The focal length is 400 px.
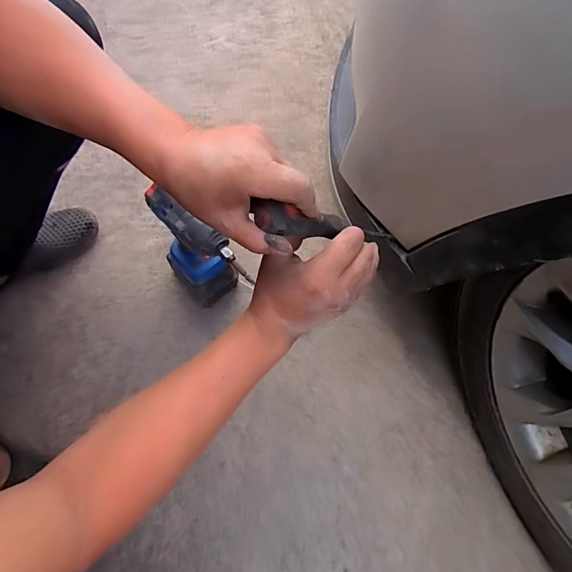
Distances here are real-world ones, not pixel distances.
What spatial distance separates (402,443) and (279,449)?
22.4 centimetres

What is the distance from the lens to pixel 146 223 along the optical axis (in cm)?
80.1

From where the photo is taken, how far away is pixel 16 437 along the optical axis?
2.013 feet

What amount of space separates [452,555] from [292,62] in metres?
1.12

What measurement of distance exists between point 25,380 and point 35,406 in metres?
0.05

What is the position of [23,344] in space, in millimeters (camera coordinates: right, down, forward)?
(-456, 101, 678)

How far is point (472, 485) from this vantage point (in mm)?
741

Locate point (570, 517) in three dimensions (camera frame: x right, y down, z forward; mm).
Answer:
(419, 341, 620)

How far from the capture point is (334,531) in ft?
2.22

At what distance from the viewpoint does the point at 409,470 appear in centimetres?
71.9

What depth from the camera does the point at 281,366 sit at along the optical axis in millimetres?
741

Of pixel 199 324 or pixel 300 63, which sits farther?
pixel 300 63

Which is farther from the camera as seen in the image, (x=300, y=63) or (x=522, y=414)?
(x=300, y=63)

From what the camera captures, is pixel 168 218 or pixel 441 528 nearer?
pixel 168 218

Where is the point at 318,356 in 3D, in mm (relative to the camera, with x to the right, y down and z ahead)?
(60, 133, 766)

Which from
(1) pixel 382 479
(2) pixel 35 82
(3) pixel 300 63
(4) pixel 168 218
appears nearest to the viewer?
(2) pixel 35 82

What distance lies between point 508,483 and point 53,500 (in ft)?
2.34

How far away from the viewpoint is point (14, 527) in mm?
279

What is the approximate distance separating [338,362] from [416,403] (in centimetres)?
16.2

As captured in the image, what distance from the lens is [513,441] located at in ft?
2.21

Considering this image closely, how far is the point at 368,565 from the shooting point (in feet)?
2.24

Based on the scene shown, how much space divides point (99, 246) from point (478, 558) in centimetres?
88.3

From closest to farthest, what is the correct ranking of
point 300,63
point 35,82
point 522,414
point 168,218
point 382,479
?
point 35,82 → point 168,218 → point 522,414 → point 382,479 → point 300,63
